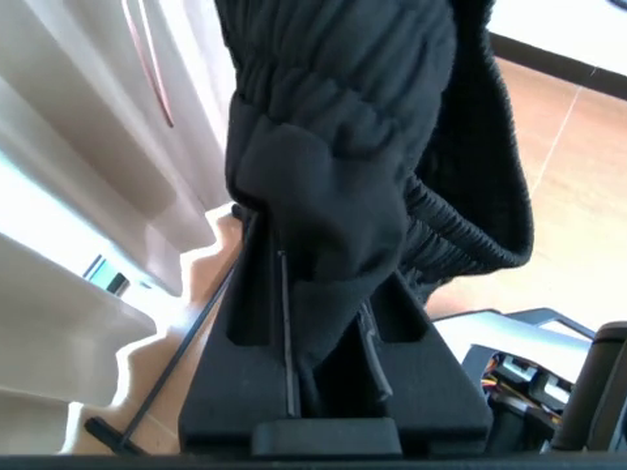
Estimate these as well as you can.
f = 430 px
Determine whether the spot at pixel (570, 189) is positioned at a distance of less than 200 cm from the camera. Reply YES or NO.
YES
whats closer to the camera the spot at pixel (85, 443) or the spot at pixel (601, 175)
the spot at pixel (85, 443)
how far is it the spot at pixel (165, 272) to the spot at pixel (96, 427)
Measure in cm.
49 cm
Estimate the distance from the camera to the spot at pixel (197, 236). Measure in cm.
126 cm
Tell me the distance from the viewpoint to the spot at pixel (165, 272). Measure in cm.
116 cm
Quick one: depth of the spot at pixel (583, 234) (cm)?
131 cm
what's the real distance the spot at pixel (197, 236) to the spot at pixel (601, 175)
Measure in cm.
126 cm
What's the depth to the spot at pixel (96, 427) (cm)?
116 cm
